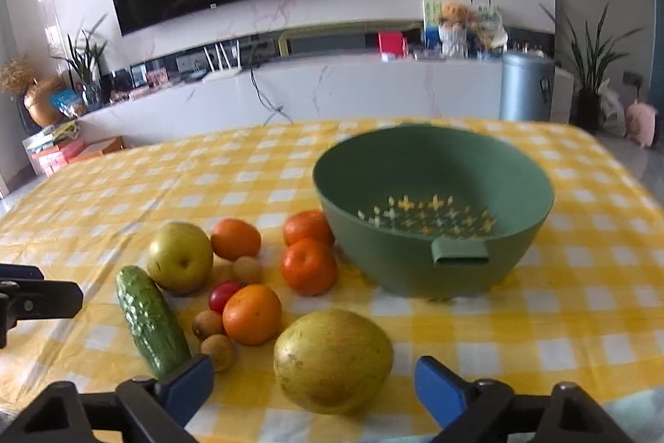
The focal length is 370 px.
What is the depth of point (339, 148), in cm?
32.7
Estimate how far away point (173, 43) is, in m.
1.76
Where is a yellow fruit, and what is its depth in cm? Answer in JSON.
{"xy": [333, 359], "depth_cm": 19.0}
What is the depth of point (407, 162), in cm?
35.6
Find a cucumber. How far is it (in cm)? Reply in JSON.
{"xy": [156, 332], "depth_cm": 24.8}
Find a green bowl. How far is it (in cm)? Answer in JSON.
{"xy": [421, 162], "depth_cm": 35.6}
